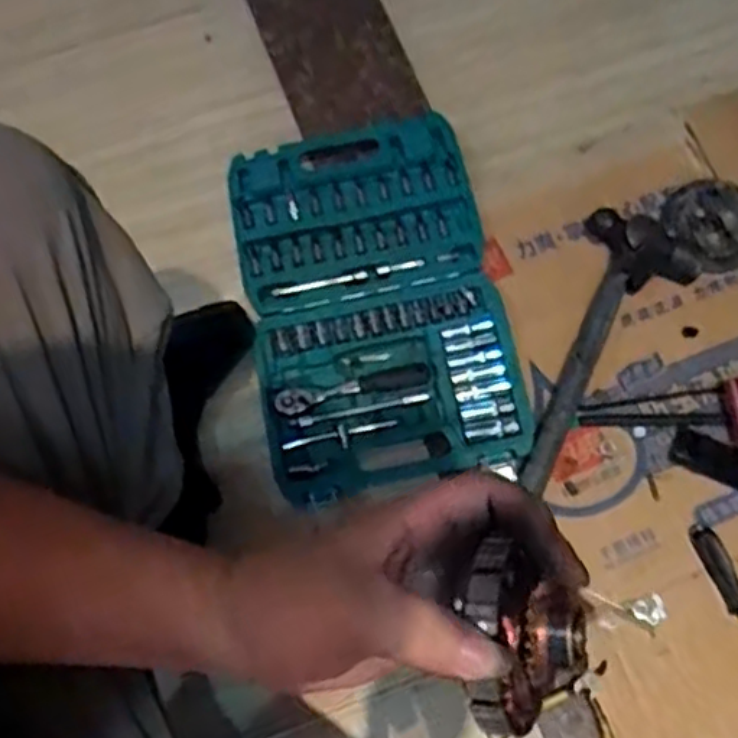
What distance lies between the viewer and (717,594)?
77.9 cm

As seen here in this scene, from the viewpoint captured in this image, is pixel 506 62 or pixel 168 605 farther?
pixel 506 62

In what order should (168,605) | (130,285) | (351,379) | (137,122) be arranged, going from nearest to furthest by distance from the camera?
1. (168,605)
2. (130,285)
3. (351,379)
4. (137,122)

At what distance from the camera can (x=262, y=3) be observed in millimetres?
1101

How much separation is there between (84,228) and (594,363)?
1.880 feet

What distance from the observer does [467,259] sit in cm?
90.8

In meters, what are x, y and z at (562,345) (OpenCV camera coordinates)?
(0.199, -0.023, 0.876)

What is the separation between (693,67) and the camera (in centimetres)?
105.4

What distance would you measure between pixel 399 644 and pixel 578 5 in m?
1.067

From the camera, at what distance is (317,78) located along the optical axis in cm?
104.1

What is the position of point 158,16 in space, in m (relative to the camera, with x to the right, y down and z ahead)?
(-0.265, -0.442, 1.096)

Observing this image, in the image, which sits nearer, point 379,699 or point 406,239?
point 379,699

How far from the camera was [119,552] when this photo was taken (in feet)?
1.078

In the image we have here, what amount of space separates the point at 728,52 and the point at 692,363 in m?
0.434

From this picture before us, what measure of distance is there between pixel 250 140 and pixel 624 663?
69.2cm

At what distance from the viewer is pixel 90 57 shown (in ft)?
3.491

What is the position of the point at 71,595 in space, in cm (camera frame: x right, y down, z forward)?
(-11.8, 9.0, 33.4)

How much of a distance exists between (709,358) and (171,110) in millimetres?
680

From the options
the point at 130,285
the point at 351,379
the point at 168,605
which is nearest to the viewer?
the point at 168,605

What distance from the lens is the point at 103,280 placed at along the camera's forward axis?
45.2 centimetres

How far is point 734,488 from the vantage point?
811 mm

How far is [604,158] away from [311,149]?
0.336 meters

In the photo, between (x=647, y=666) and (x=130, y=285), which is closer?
(x=130, y=285)
